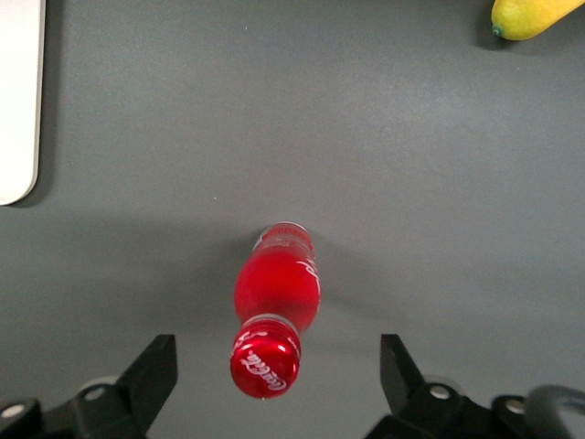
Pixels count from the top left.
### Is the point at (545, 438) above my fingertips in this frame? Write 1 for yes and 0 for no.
0

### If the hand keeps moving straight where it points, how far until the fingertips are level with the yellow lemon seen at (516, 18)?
around 13.0 centimeters

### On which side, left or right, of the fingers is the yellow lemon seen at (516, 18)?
right

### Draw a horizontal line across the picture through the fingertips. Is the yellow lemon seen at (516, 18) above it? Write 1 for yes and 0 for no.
1

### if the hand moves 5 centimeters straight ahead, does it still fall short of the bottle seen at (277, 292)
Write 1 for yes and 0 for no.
0

